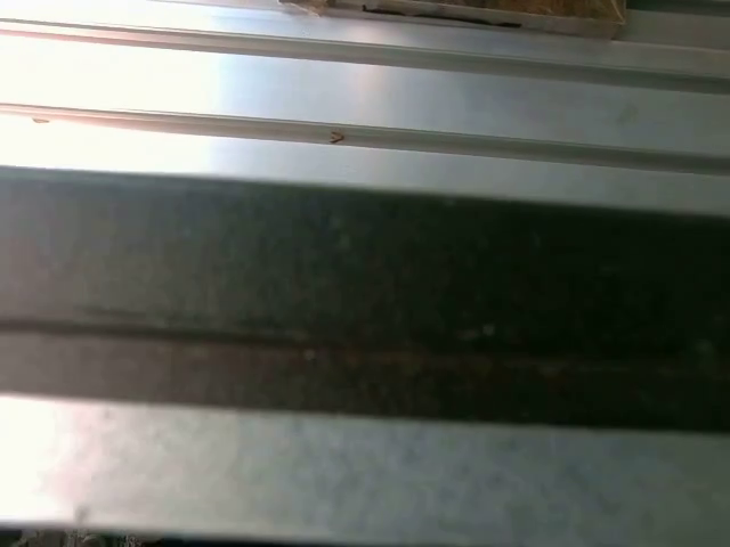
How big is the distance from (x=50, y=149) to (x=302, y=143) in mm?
111

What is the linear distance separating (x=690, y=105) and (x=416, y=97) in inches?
5.03

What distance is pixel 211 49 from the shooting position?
20.5 centimetres

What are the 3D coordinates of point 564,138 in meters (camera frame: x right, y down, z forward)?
(0.092, -0.064, 0.205)

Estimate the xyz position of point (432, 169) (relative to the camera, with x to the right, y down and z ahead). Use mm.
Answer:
(31, -49, 202)

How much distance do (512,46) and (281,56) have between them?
0.107 m

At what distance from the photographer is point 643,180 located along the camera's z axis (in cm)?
20.4

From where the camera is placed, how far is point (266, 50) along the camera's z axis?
0.206 m

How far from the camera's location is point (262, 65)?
205 millimetres

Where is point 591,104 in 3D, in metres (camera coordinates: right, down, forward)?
(0.106, -0.081, 0.207)

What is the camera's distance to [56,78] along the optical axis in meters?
0.201

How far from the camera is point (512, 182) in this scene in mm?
202

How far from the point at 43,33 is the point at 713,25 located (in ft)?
1.019

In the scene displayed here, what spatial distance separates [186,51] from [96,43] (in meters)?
0.041

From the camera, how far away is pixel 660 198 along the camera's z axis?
7.99 inches

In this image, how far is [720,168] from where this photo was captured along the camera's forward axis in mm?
205

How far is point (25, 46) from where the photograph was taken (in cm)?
20.2

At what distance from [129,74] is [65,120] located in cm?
3.5
